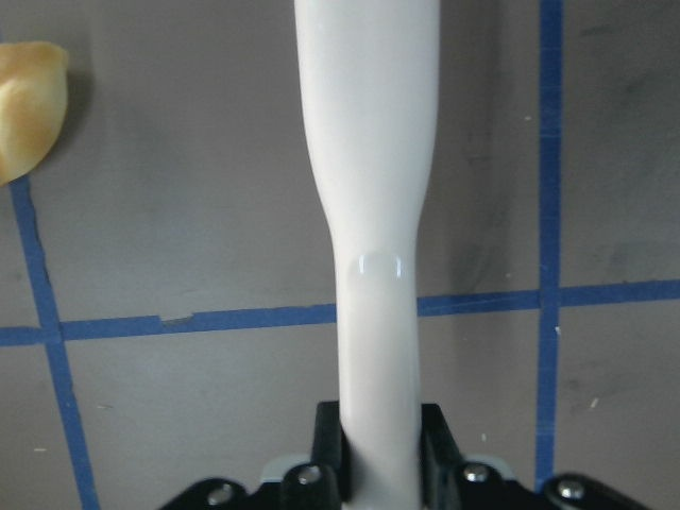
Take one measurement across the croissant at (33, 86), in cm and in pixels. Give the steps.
True size ≈ 5.0 cm
Edge pixels: (33, 167), (34, 41)
Apparent size = √((34 - 33)² + (167 - 41)²) = 126 px
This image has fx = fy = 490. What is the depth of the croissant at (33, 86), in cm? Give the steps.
Depth = focal length · true size / apparent size = 490 · 5.0 / 126 = 19.4 cm
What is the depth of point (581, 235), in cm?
23.2
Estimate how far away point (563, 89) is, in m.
0.217
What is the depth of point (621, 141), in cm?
22.2
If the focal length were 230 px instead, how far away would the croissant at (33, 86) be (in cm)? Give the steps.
Depth = focal length · true size / apparent size = 230 · 5.0 / 126 = 9.1 cm
